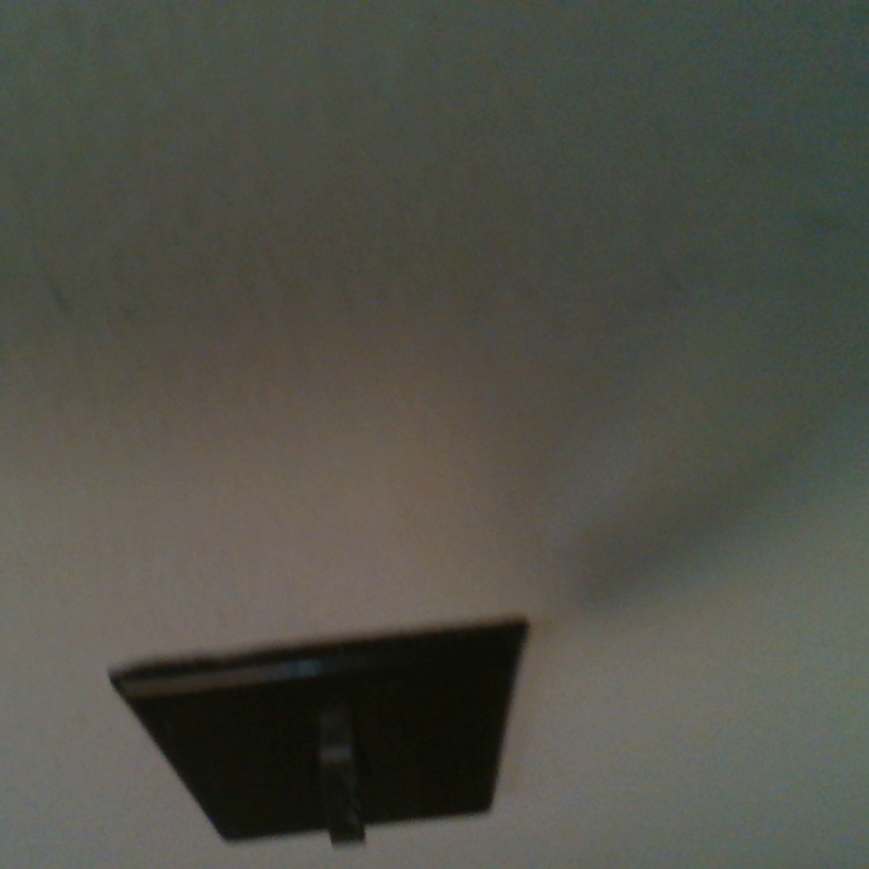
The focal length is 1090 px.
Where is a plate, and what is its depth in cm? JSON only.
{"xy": [429, 716], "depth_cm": 20.3}
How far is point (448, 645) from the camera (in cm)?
18.1
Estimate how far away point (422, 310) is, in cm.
12.5
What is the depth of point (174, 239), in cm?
11.5
